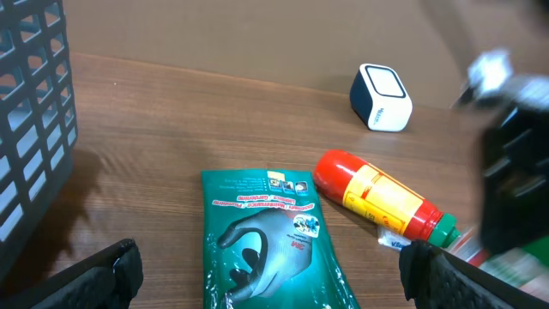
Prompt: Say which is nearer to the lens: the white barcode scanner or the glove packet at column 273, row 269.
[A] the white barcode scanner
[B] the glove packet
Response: [B]

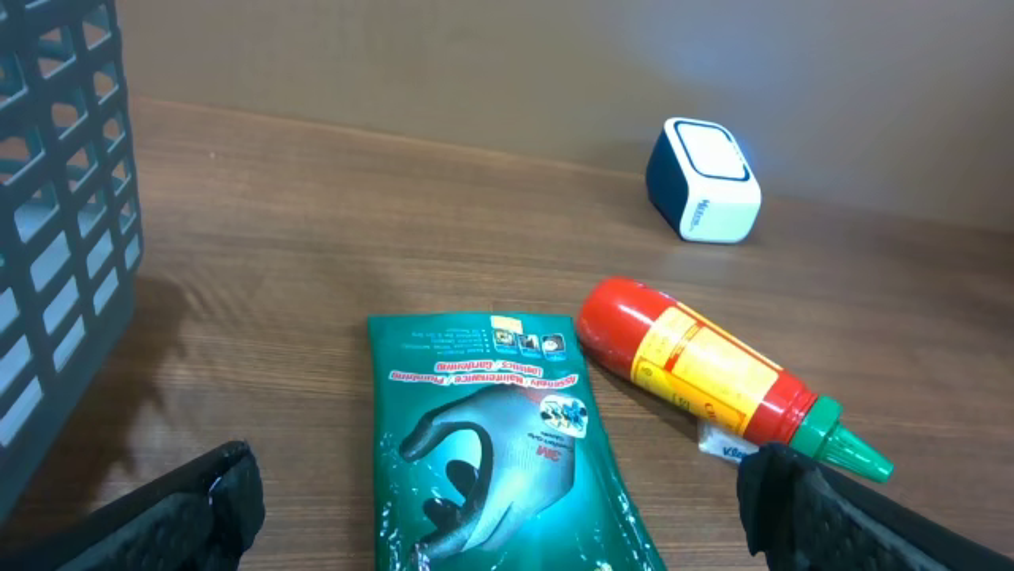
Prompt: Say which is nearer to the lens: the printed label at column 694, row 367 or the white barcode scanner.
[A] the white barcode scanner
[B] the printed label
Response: [B]

